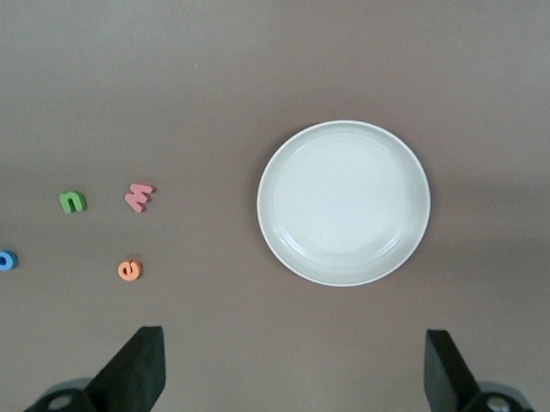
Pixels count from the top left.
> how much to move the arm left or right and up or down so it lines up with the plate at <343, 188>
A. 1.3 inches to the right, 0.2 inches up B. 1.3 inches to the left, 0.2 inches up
A. 1.3 inches to the right, 0.2 inches up
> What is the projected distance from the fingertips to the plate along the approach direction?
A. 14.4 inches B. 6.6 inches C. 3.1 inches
A. 14.4 inches
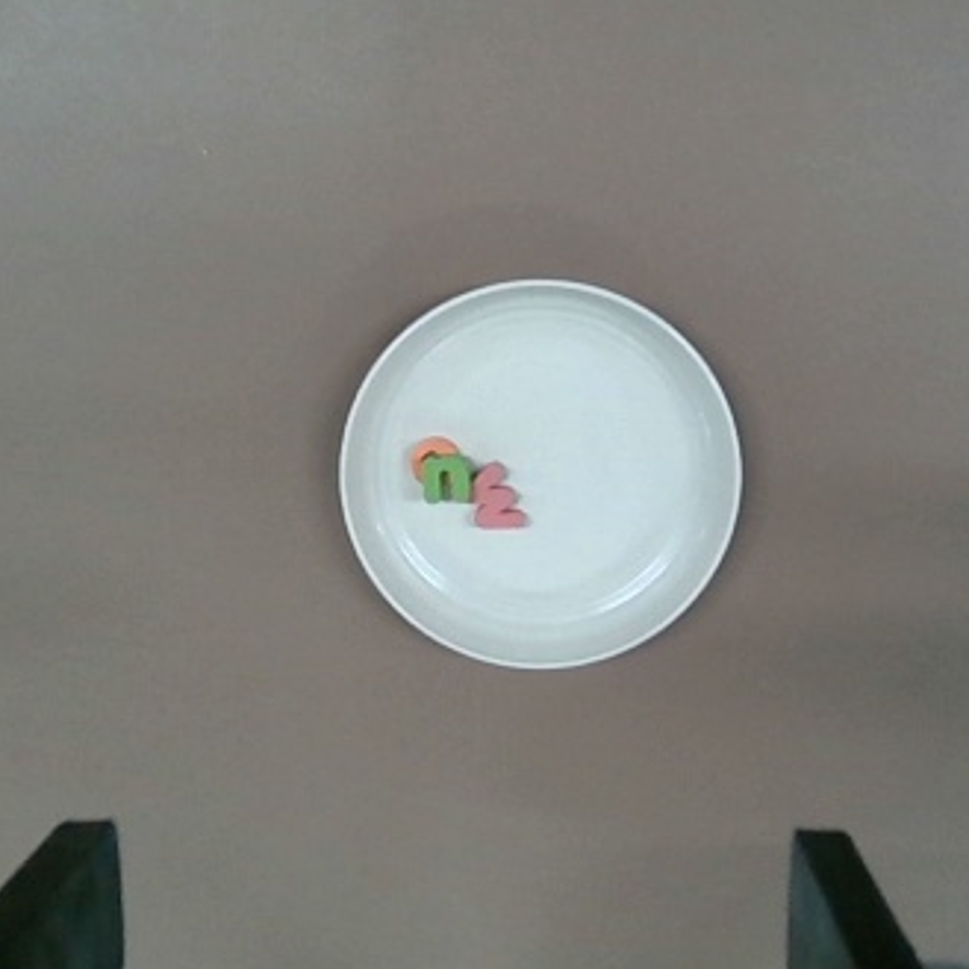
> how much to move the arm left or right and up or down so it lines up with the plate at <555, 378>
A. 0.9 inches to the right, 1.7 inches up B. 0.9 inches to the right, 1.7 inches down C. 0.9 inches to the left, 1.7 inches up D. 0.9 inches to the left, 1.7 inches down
A. 0.9 inches to the right, 1.7 inches up
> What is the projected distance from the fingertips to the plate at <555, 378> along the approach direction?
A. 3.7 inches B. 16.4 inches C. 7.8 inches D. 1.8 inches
B. 16.4 inches
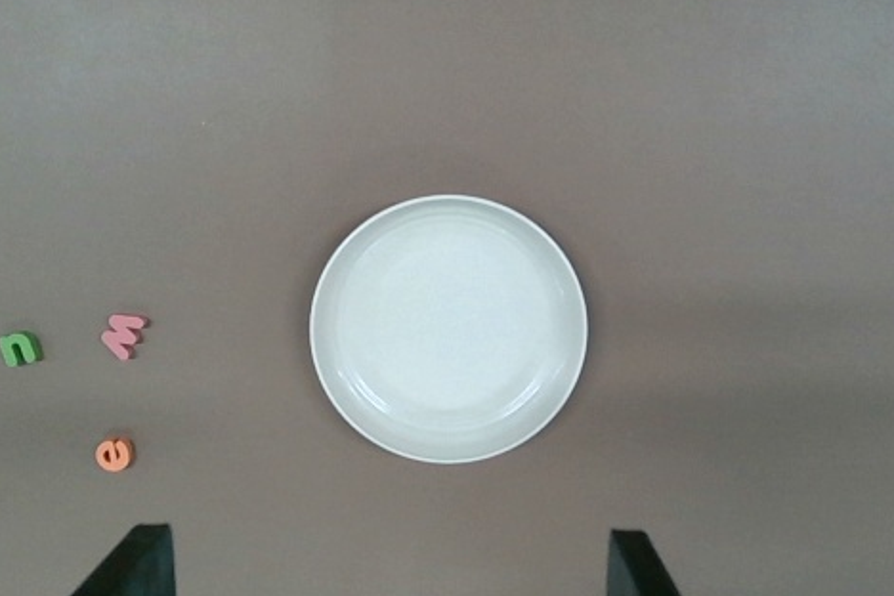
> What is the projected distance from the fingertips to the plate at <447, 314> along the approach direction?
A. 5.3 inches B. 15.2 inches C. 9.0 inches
B. 15.2 inches
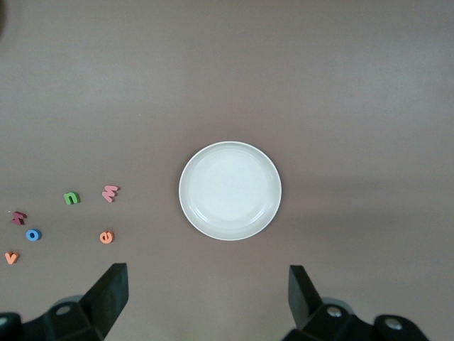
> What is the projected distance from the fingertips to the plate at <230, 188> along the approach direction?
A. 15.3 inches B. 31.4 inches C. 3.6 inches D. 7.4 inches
A. 15.3 inches
